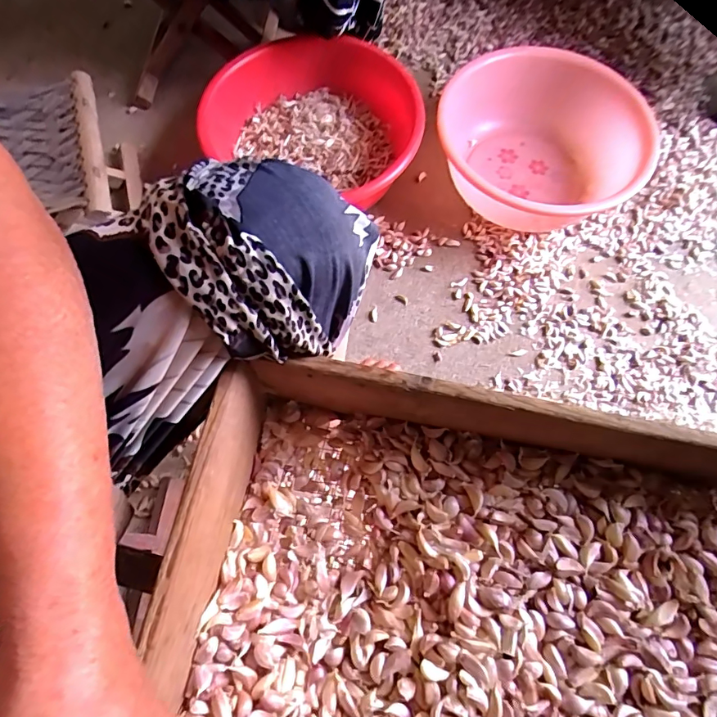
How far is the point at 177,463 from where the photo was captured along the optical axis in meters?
0.714

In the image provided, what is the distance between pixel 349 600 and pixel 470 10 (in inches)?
46.12

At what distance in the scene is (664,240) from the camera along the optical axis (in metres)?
0.847

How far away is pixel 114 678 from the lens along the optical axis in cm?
19.7

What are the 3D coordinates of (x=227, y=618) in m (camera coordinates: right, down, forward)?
(-0.095, 0.188, 0.339)

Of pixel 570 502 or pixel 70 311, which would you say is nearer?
pixel 70 311

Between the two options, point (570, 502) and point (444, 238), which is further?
point (444, 238)

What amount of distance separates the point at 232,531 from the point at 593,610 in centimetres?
27.5

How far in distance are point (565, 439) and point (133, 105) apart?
3.457 ft

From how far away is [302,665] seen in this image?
0.346 m

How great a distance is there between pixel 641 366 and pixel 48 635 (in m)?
0.831

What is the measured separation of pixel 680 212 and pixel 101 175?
0.979 metres

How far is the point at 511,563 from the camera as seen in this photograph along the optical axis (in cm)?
35.5

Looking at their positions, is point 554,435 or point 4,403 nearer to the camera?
point 4,403

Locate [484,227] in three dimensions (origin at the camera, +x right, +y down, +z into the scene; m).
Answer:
(0.230, -0.238, 0.854)

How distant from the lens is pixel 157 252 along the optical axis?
0.266m

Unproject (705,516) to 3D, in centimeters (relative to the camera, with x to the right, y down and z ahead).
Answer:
(27.4, 12.5, 37.1)

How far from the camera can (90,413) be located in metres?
0.238

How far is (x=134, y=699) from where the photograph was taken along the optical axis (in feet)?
0.657

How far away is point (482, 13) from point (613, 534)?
108.9cm

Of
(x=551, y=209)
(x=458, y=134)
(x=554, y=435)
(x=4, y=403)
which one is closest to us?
(x=4, y=403)

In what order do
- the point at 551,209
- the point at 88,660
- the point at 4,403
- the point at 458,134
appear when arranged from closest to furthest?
the point at 88,660
the point at 4,403
the point at 551,209
the point at 458,134

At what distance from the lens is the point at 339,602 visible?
358 millimetres
